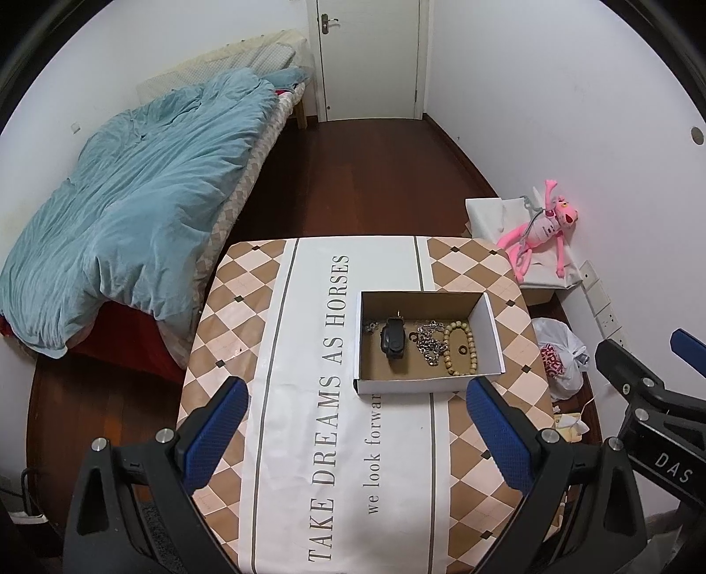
Checking: how far is pixel [574, 338] from my camera right now? Answer in centimeters.
=> About 63.7 cm.
Of pixel [330, 162] and pixel [373, 442], which has the smaller depth?
=> It looks like pixel [373, 442] is nearer.
Say the depth of pixel [180, 246]. Answer in centimeters.
=> 40.7 cm.
Pixel [272, 181] and pixel [550, 209]: which one is nearer to the camera?
=> pixel [550, 209]
Has pixel [567, 182] got more than 40 cm of space between it and the camera?
=> yes
